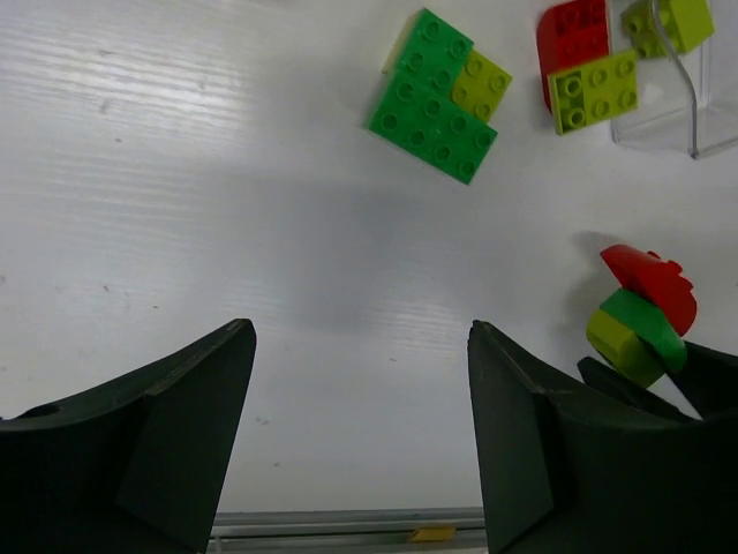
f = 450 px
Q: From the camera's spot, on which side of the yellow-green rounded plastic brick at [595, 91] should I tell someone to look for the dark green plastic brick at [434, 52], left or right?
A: Left
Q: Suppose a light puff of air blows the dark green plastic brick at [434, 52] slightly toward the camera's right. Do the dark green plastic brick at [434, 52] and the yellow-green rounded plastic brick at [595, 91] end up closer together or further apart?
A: Closer together
